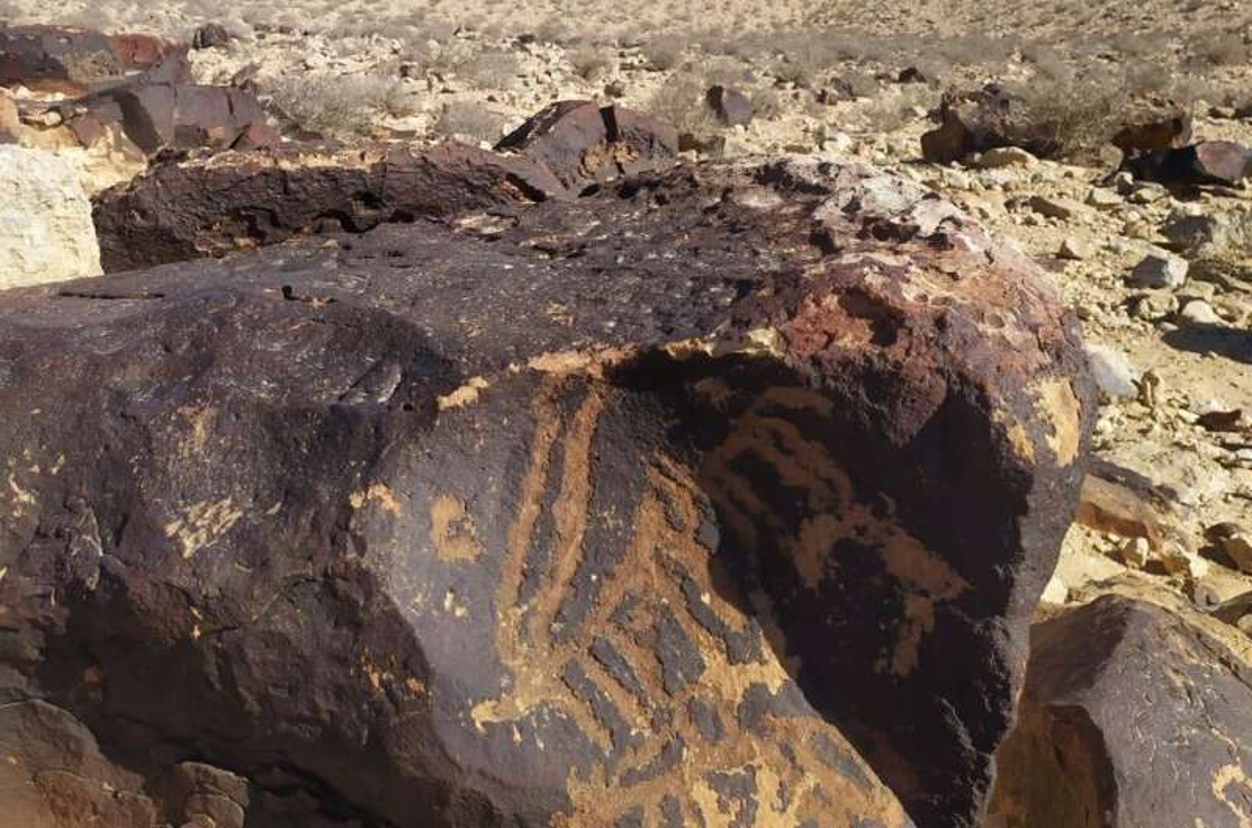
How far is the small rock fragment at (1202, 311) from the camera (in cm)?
496.9
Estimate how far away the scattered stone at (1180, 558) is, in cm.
342.6
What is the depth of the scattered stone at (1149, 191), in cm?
662.9
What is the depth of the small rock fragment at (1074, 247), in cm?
563.7
